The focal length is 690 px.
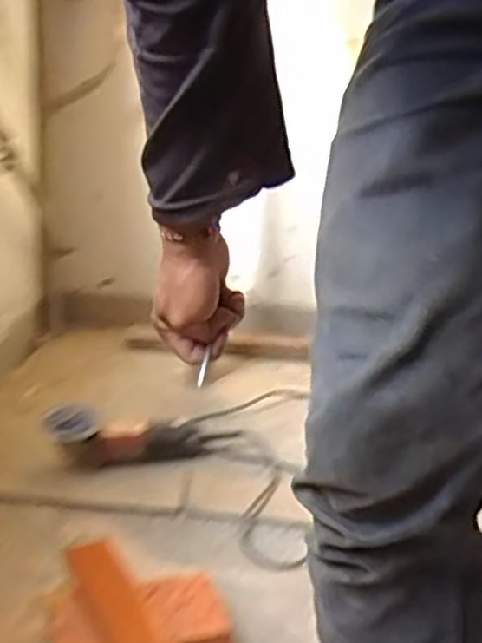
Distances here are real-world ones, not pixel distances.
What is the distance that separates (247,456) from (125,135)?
999 millimetres

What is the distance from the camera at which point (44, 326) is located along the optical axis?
1.690 m

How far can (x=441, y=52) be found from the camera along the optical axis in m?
0.376

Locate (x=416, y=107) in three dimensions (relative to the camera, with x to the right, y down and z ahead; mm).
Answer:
(93, -114, 373)

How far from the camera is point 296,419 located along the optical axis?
1.299 meters

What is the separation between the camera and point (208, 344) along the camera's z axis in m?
0.590

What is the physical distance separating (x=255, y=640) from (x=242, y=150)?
1.955 ft

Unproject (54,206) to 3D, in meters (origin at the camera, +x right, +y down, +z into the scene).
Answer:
(-0.454, -0.280, 1.649)

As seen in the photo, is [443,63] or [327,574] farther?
[327,574]

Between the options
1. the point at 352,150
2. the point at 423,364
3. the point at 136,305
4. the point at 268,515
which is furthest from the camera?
the point at 136,305

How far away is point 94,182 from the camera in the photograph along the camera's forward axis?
1750 millimetres

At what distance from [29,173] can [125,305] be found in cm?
48.3

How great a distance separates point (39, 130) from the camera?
1.528 metres

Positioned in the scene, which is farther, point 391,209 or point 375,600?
point 375,600

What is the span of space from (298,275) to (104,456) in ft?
2.674

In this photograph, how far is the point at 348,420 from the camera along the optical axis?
1.173ft

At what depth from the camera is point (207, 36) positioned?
1.398 ft

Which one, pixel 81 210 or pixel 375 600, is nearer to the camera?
pixel 375 600

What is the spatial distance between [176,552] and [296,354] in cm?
82.7

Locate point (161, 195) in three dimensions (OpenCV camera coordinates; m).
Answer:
(-0.060, -0.095, 0.516)

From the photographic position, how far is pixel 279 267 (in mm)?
1734

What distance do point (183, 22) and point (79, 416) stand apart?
81.4 cm

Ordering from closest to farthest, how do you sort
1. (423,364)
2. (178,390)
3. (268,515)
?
(423,364) → (268,515) → (178,390)
